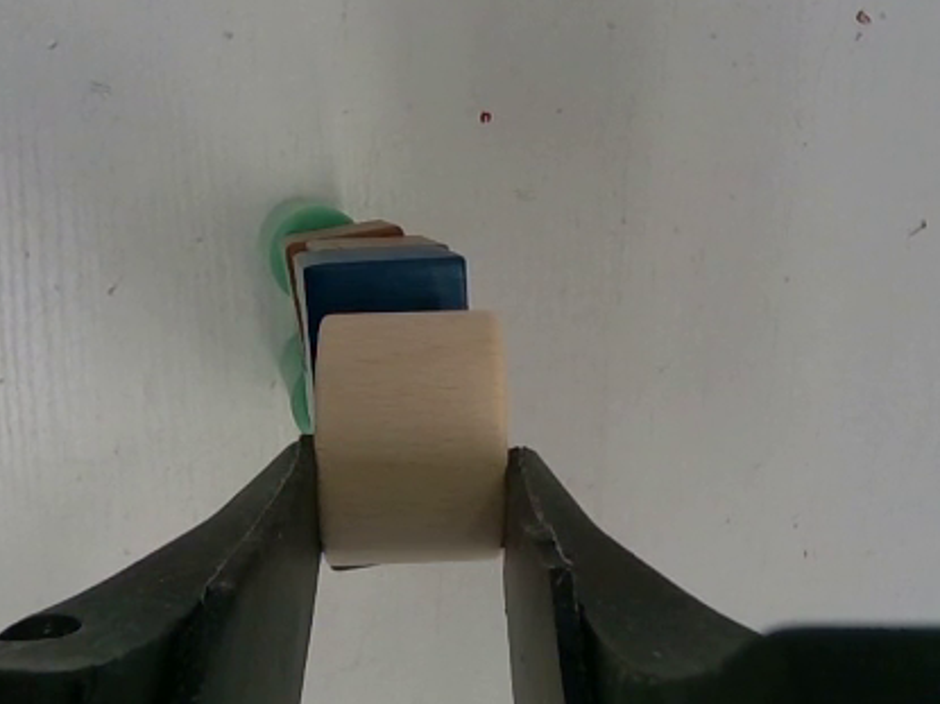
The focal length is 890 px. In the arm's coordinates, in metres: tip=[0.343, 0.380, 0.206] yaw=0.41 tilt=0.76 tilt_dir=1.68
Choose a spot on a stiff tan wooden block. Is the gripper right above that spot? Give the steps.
Stiff tan wooden block: pixel (411, 440)
Going straight down, the gripper lands at: (416, 462)
Offset right in the image ≈ -0.003 m
Offset up in the image ≈ 0.007 m
Image right, in the arm's axes = (cos(yaw), sin(yaw)) = (cos(0.41), sin(0.41)) = (0.917, 0.399)
Image up, in the arm's axes = (-sin(yaw), cos(yaw)) = (-0.399, 0.917)
Move = offset right × image right + offset up × image up = -0.003 × (0.917, 0.399) + 0.007 × (-0.399, 0.917) = (-0.006, 0.005) m
New position = tip + move = (0.343, 0.380) + (-0.006, 0.005) = (0.337, 0.385) m
Length of the move = √((-0.006)² + 0.005²) = 0.008 m
Lined up (within 0.02 m)? 0.008 < 0.02, so yes
